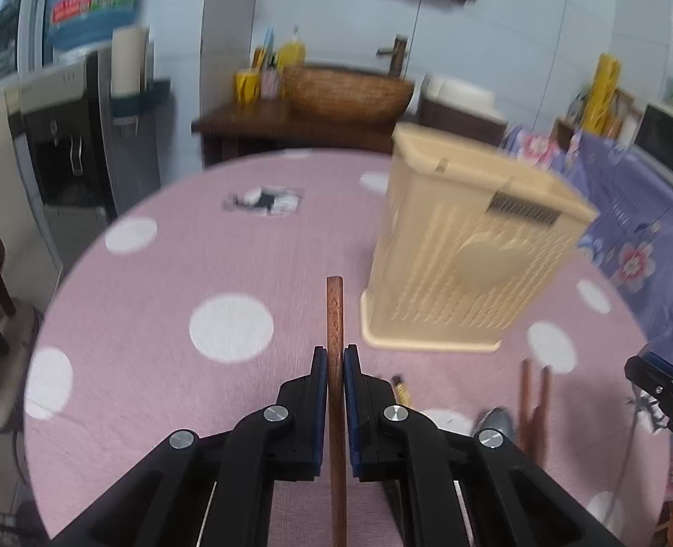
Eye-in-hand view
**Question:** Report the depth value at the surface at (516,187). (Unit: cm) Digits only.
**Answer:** 14.1

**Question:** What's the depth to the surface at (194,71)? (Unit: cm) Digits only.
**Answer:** 63.2

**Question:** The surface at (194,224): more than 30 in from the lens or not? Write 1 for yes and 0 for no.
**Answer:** 0

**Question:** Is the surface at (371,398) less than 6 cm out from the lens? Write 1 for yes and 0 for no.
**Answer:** 0

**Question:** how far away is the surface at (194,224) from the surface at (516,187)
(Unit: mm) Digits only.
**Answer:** 331

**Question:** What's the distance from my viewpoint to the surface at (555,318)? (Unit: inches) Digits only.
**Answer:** 11.6

